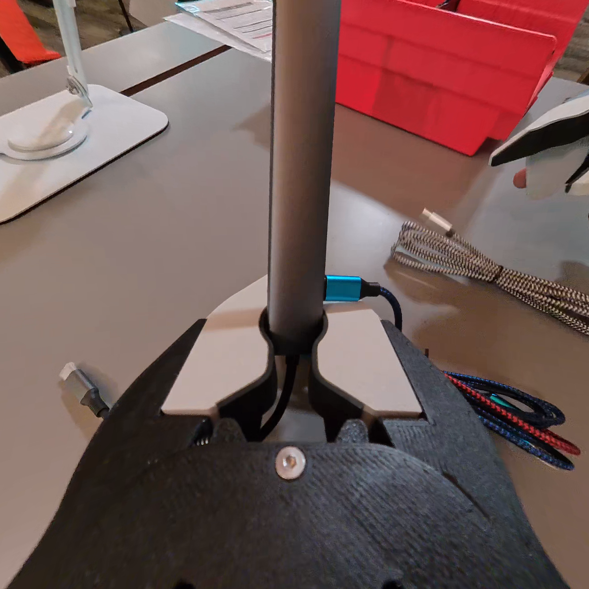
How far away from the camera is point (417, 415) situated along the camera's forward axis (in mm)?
62

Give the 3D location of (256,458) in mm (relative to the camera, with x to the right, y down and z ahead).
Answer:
(-8, 34, 51)

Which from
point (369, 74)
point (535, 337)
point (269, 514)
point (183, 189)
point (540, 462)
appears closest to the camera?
point (269, 514)

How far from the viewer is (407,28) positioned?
23.9 centimetres

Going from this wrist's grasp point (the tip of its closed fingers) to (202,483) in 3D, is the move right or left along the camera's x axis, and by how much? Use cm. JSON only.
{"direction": "left", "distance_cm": 1.6}

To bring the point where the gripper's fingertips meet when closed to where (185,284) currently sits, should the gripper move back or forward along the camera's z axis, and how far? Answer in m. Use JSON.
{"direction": "forward", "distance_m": 0.053}

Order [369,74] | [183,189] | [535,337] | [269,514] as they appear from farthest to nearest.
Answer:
[369,74] → [183,189] → [535,337] → [269,514]

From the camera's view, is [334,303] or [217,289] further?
[217,289]

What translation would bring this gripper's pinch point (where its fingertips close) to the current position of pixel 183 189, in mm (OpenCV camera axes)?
(-111, -97, 106)

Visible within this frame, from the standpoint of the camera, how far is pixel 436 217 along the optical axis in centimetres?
24.1

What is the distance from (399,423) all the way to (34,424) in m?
0.206

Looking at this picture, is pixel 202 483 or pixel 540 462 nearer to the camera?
pixel 202 483

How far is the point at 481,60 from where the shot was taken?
22.4 cm

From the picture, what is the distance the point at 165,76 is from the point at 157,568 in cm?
51.8

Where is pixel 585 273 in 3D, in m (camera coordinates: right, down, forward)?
(0.251, -0.018, 0.213)

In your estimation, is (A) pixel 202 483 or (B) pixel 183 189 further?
(B) pixel 183 189

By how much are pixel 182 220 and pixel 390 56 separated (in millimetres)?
279

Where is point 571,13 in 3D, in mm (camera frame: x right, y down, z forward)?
(323, -328, 288)

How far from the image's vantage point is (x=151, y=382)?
0.071 meters

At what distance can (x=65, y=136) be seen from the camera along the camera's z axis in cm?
26.7

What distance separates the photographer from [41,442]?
14.3 centimetres

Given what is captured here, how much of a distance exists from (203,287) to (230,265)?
28 mm

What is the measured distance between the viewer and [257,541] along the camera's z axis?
0.133ft

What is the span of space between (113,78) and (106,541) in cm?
52.5

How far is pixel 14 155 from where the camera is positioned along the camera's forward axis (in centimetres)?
25.3

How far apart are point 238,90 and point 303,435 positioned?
435mm

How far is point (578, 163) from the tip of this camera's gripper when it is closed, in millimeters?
214
